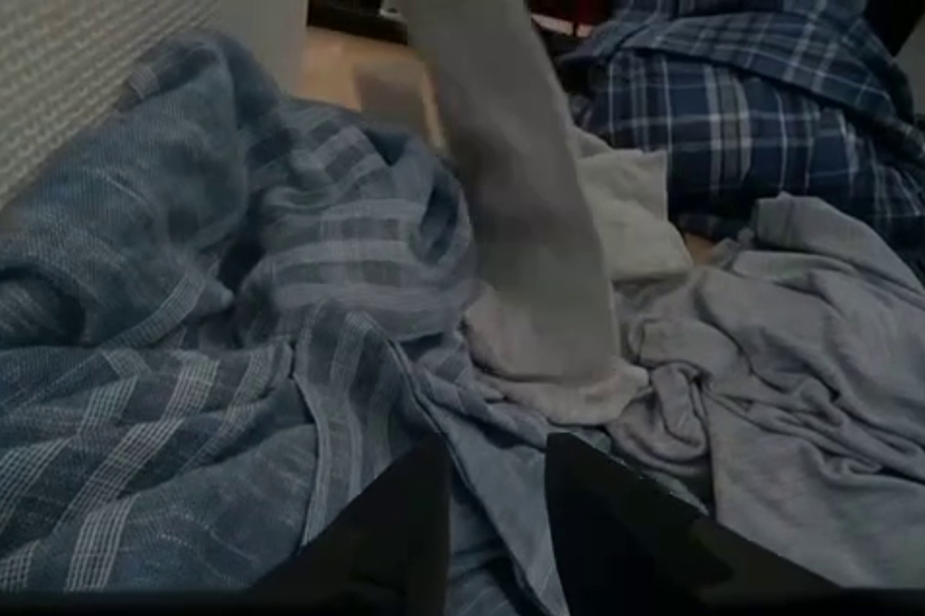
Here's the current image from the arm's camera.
| tool tip to the blue cloth at [754, 85] (centimeters) | 41 |
